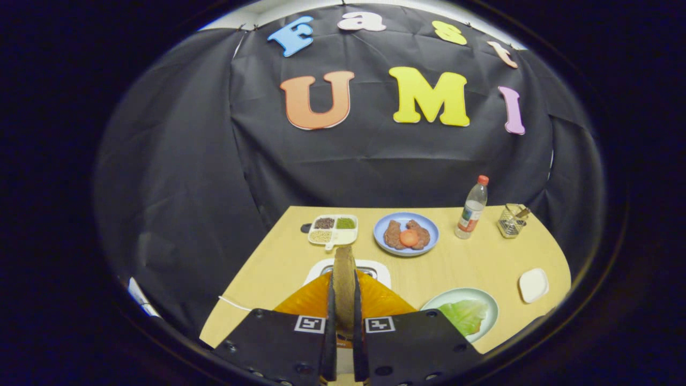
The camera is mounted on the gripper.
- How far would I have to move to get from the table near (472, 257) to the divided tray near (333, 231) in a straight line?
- Somewhere around 46.4 cm.
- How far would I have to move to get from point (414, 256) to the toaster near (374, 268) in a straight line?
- Somewhere around 27.0 cm.
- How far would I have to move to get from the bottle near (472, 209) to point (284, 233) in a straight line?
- Somewhere around 63.3 cm.
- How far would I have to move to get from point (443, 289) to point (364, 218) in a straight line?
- Somewhere around 41.1 cm.
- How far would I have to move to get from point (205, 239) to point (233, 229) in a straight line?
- Somewhere around 16.6 cm.
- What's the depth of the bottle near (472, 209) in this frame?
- Roughly 41.5 cm from the viewpoint.
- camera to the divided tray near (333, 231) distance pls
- 55.9 cm from the camera.
